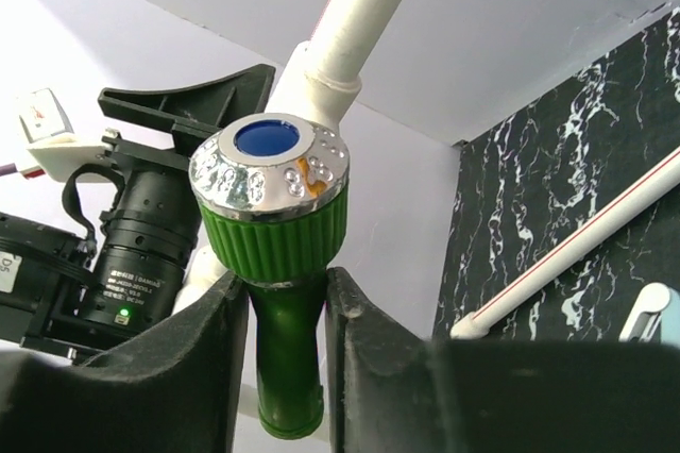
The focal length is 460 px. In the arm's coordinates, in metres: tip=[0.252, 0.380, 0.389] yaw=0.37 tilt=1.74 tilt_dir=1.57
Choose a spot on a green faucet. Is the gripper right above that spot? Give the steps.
Green faucet: at (288, 315)
Spot straight below the gripper: right of the image
Error right in the image ≈ 0.005 m (as if seen from straight overhead; perspective puts the point's pixel left of the landing spot)
Error up in the image ≈ -0.025 m
Image right, in the arm's axes = (cos(yaw), sin(yaw)) = (cos(0.37), sin(0.37)) = (0.932, 0.362)
Image up, in the arm's axes = (-sin(yaw), cos(yaw)) = (-0.362, 0.932)
Move = error right × image right + error up × image up = 0.005 × (0.932, 0.362) + (-0.025) × (-0.362, 0.932) = (0.014, -0.021) m
Target = tip + move = (0.252, 0.380) + (0.014, -0.021) = (0.266, 0.359) m
Length of the move = √(0.014² + (-0.021)²) = 0.025 m
Lined up (within 0.02 m)? 0.025 ≥ 0.02, so no
